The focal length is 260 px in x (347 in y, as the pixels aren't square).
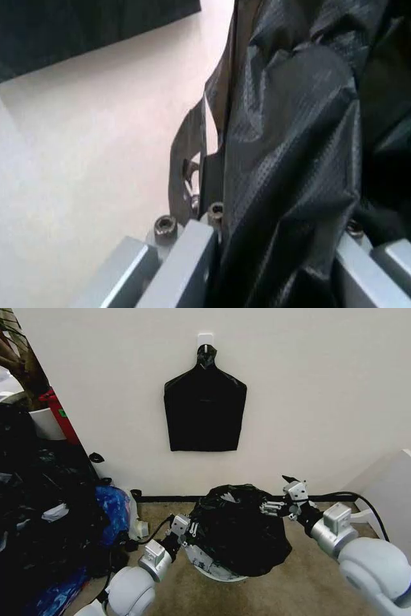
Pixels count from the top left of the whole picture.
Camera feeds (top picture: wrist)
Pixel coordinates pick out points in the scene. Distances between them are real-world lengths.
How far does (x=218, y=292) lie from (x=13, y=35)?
1.177ft

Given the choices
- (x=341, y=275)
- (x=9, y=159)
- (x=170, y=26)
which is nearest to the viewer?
(x=341, y=275)

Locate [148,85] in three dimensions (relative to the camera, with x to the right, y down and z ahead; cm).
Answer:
(-9.5, -8.7, 44.3)

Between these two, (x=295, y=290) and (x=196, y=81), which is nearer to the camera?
(x=295, y=290)

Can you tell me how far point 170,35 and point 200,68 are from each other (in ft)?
0.244

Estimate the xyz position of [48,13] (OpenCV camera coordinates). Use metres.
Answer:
(-0.194, -0.130, 0.326)

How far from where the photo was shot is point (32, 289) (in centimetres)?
44.0

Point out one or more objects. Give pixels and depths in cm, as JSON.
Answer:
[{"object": "bag", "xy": [291, 195], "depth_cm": 7.6}]

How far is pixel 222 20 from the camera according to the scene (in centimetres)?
47.7

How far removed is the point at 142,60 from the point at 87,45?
89mm

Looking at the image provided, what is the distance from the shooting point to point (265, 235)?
7.7 cm

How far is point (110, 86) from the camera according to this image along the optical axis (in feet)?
1.351

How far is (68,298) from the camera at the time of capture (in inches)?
18.83

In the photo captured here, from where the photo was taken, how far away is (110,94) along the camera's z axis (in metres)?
0.415

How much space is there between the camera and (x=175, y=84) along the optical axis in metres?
0.468

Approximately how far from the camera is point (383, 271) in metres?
0.067

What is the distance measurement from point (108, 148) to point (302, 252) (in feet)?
1.349

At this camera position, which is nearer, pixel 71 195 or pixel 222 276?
pixel 222 276
